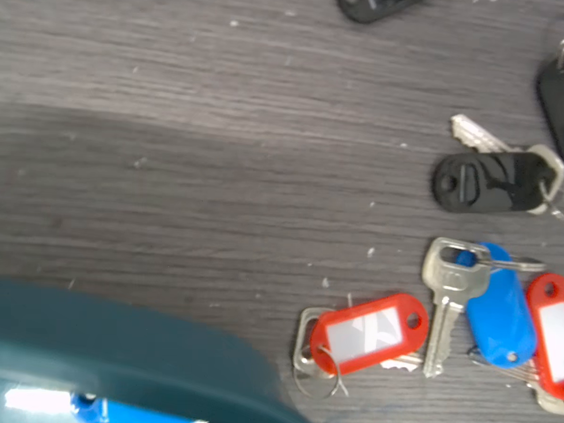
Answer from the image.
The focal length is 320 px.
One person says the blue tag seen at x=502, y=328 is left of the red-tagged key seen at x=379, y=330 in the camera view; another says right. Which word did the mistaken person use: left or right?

Left.

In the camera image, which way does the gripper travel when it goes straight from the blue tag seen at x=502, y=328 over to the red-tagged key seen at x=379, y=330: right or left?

Left.

